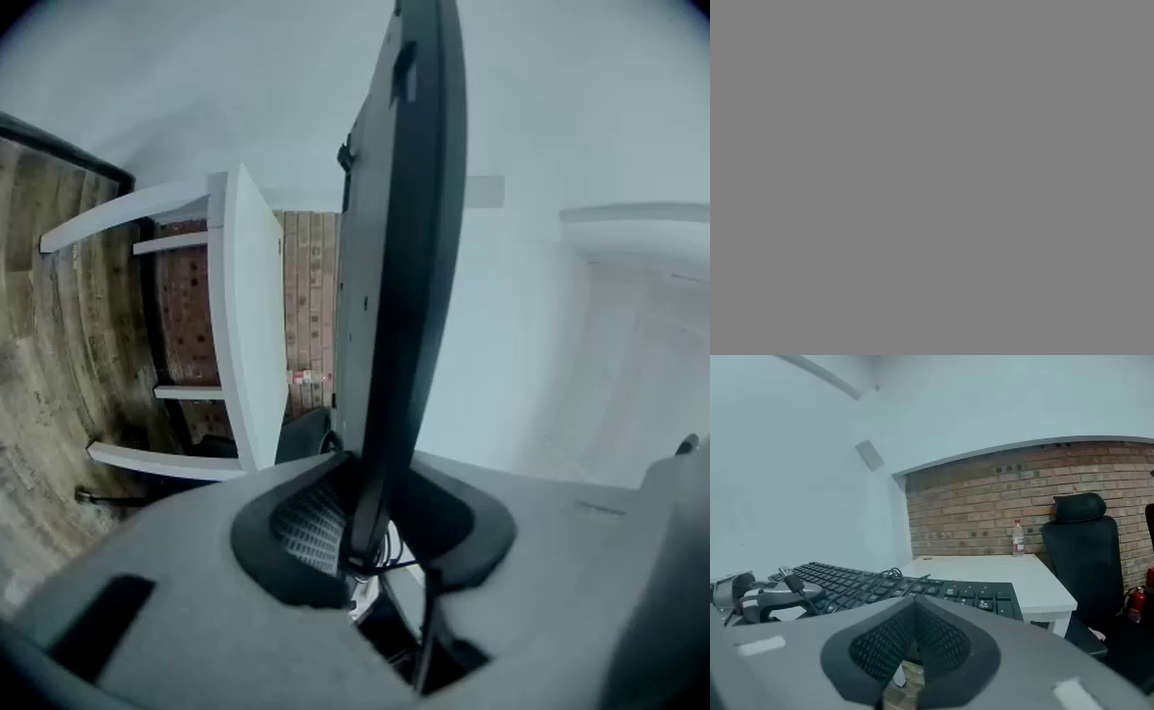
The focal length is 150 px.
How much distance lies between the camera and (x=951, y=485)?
116.9cm

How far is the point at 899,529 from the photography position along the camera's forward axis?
1.251 metres

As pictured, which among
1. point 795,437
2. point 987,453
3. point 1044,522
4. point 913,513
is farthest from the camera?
point 913,513

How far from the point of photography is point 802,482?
2.215 ft

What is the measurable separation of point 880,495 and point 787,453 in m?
0.739

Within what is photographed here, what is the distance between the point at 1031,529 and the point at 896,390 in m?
1.655

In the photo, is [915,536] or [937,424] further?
[915,536]

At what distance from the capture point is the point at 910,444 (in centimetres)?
105.0

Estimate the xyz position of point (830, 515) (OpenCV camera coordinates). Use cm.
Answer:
(-66.8, -10.5, 84.0)

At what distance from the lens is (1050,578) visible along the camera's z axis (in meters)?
0.540

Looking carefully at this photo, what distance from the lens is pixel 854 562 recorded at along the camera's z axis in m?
0.971

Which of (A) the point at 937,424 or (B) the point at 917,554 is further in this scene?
(B) the point at 917,554

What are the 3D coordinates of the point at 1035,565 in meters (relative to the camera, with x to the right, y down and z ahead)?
(0.574, 0.183, 0.740)

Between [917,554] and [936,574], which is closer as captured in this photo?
[936,574]

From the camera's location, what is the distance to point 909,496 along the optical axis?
52.55 inches

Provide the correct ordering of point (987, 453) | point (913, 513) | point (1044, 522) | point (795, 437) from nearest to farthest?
point (795, 437)
point (1044, 522)
point (987, 453)
point (913, 513)

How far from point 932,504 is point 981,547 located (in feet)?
1.767

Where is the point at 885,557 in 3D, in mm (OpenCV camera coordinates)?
(-389, 210, 1182)

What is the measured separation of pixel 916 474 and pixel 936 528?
0.533 meters

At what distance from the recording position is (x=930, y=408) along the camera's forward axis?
3.109 ft

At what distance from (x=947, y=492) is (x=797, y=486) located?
1.064 metres

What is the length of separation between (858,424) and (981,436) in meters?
1.038

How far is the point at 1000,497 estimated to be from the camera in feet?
3.381
